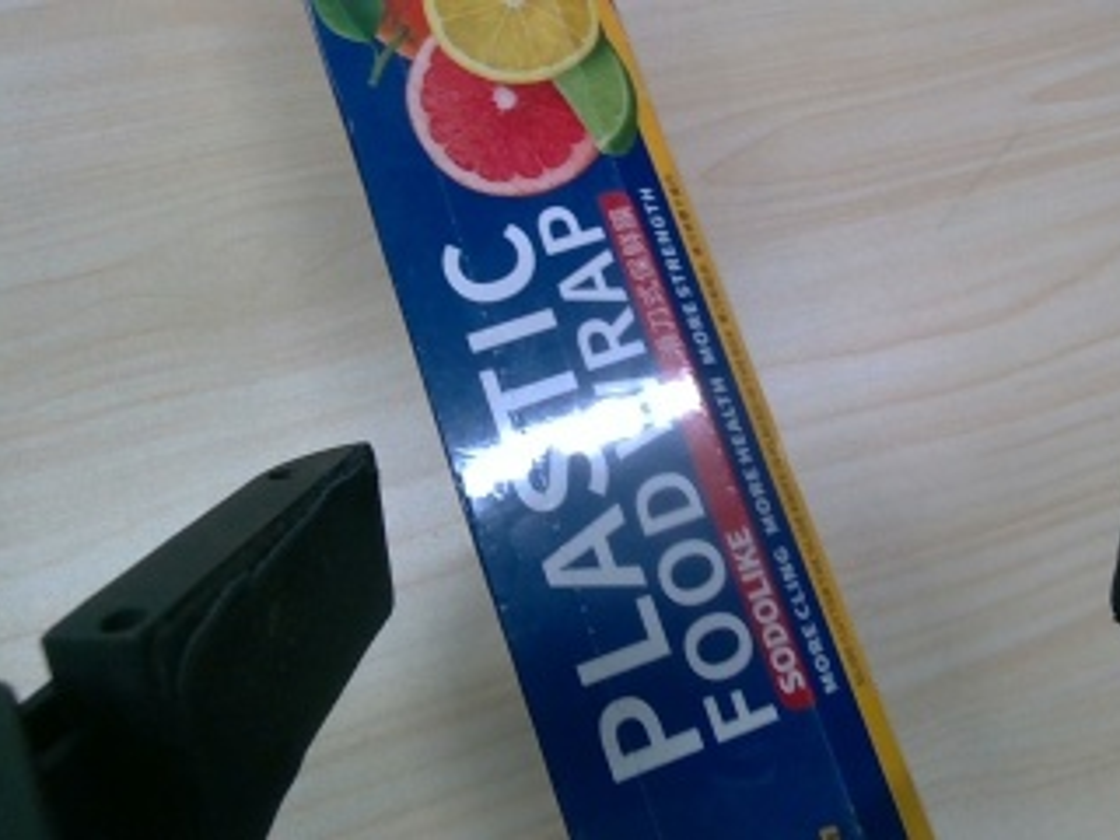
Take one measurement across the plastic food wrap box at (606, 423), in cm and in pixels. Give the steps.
Physical span ≈ 4.8 cm
Edge pixels: (457, 479), (753, 370)
Apparent span = sqrt((753 - 457)^2 + (479 - 370)^2) = 315 px
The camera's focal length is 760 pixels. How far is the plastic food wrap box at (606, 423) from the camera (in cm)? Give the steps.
Distance from the camera = focal length * physical span / apparent span = 760 * 4.8 / 315 = 11.6 cm
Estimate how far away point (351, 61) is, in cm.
12.0
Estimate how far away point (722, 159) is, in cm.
18.8
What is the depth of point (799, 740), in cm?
10.9
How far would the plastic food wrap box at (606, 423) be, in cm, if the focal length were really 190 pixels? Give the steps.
Distance from the camera = focal length * physical span / apparent span = 190 * 4.8 / 315 = 2.9 cm
